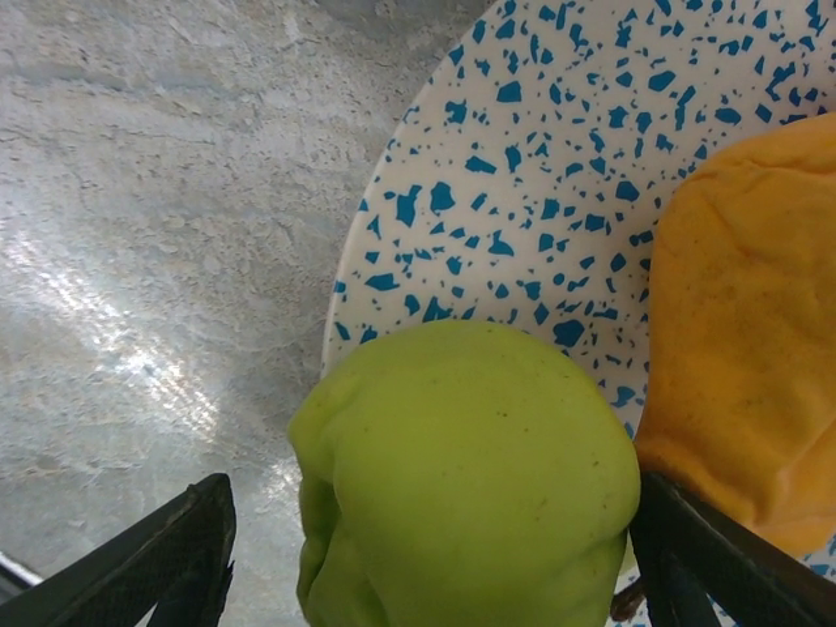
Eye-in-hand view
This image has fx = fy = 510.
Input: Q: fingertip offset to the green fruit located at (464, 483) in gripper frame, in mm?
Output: 4 right, 20 up and 17 back
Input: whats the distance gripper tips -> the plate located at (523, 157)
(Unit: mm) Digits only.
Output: 80
